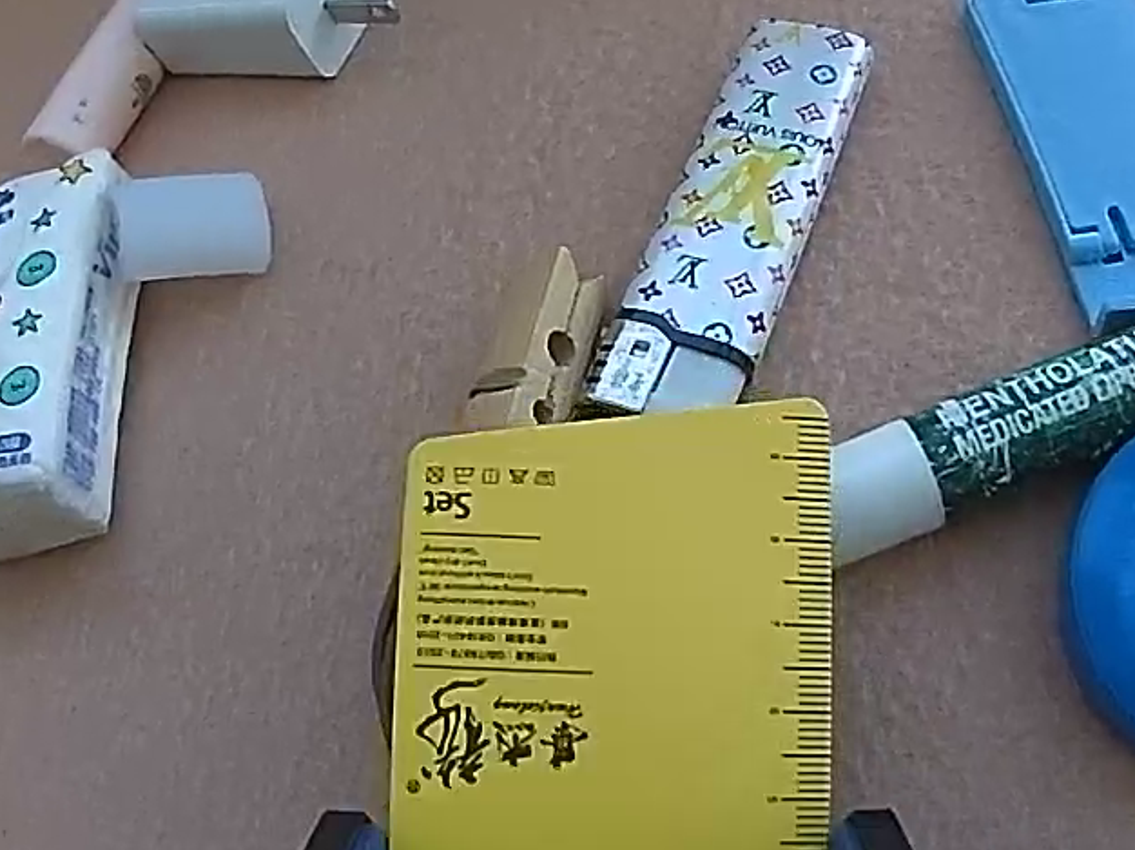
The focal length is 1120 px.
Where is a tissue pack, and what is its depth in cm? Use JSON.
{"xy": [0, 383], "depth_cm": 17.1}
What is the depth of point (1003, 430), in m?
0.138
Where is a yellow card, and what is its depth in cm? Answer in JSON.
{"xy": [608, 709], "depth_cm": 12.2}
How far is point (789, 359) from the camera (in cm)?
16.6
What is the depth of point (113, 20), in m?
0.216
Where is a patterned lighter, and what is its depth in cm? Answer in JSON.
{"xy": [753, 202], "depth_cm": 16.5}
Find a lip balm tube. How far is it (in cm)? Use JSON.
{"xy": [1052, 428], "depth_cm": 13.8}
